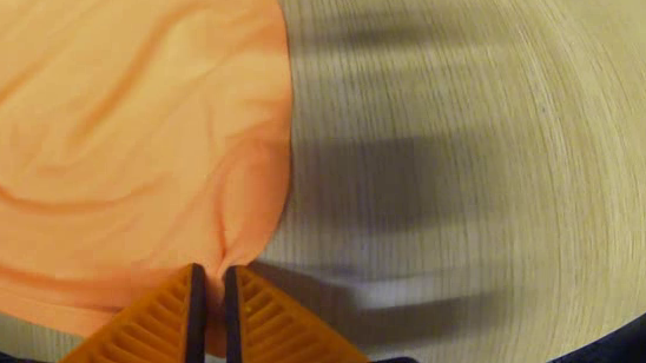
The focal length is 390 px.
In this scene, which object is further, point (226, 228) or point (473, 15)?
point (473, 15)

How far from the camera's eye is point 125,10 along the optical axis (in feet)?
0.552

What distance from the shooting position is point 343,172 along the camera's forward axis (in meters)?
0.151

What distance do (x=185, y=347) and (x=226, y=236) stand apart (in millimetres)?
59

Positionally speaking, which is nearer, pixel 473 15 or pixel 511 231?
pixel 511 231

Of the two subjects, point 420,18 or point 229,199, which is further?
point 420,18

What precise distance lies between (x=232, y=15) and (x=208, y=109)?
5.9 cm

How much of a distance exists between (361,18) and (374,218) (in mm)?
105

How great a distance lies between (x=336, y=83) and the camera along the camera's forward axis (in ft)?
0.523

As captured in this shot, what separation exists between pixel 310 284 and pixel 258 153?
6.3 centimetres

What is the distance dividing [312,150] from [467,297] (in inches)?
3.74

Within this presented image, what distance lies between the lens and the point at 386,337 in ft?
0.447

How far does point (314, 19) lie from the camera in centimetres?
16.8

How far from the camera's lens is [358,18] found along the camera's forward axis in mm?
167

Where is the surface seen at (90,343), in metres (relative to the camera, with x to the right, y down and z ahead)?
(-0.060, 0.057, 0.084)

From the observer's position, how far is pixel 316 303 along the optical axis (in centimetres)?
14.0

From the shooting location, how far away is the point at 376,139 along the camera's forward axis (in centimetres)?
15.3

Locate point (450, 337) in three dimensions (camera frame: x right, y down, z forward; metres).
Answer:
(0.056, 0.072, 0.135)

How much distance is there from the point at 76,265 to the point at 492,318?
0.180 metres

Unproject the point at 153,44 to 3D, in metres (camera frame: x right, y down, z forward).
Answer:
(-0.082, -0.077, 0.162)

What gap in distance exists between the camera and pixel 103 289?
138mm
